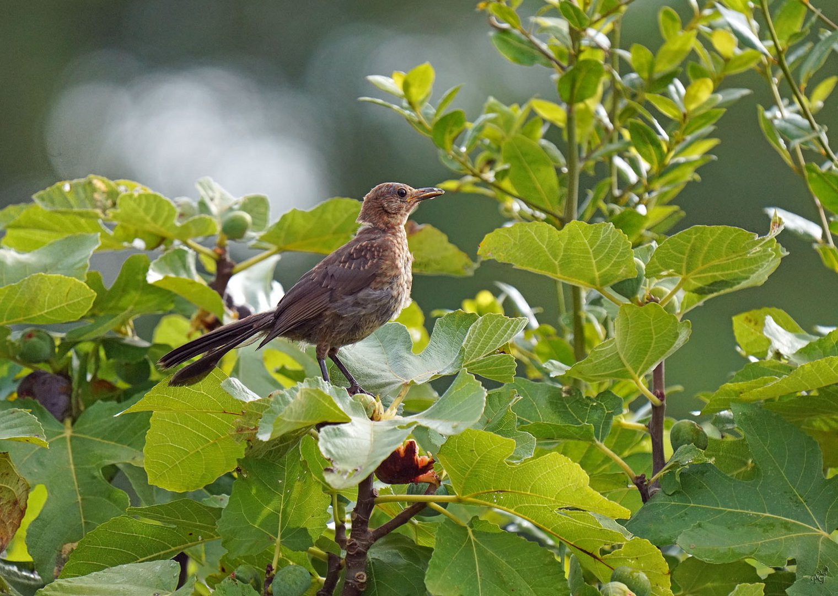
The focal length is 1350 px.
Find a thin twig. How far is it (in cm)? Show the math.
Location: (657, 422)
Edges: (655, 488), (662, 360)
Size in the image = √((662 - 655)² + (488 - 360)²) = 128 px
True size ≈ 8.5 cm
Depth = focal length × true size / size in the image = 1350 × 8.5 / 128 = 89.6 cm
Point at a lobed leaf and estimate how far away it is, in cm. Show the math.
Location: (144, 536)
Edges: (64, 566), (219, 512)
Size in the image = √((219 - 64)² + (566 - 512)²) = 164 px
True size ≈ 10.3 cm
Depth = focal length × true size / size in the image = 1350 × 10.3 / 164 = 84.8 cm
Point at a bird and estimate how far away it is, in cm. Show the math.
Location: (328, 292)
Edges: (170, 383), (444, 192)
Size in the image = √((444 - 170)² + (383 - 192)²) = 334 px
True size ≈ 27.6 cm
Depth = focal length × true size / size in the image = 1350 × 27.6 / 334 = 111.6 cm
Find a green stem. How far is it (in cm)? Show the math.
Location: (572, 196)
Edges: (572, 27), (578, 360)
Size in the image = √((578 - 572)² + (360 - 27)²) = 333 px
True size ≈ 27.2 cm
Depth = focal length × true size / size in the image = 1350 × 27.2 / 333 = 110.3 cm
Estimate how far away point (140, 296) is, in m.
1.069
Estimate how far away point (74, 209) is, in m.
1.153
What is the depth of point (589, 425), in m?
0.889
